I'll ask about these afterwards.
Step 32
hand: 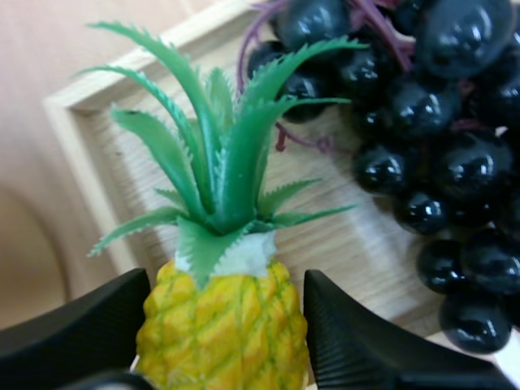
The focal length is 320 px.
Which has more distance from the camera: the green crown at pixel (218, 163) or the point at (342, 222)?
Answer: The point at (342, 222)
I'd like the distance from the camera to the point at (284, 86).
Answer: About 0.103 m
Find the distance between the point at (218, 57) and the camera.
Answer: About 0.140 m
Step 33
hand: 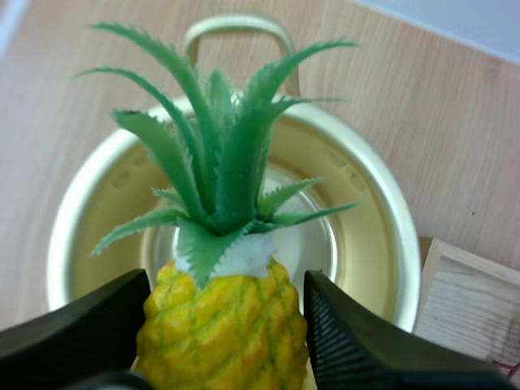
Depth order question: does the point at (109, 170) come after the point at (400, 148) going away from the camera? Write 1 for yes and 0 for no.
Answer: 0
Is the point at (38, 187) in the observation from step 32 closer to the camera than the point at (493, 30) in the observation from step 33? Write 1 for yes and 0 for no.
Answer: 1
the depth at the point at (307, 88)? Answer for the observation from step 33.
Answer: About 0.223 m
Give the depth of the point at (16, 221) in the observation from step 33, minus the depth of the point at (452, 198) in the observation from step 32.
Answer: 0.110 m
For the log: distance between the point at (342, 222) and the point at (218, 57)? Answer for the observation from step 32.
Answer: About 0.091 m
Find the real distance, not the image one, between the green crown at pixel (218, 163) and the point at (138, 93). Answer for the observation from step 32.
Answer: About 0.081 m
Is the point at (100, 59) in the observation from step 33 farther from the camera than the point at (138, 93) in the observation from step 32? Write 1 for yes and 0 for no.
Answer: 1
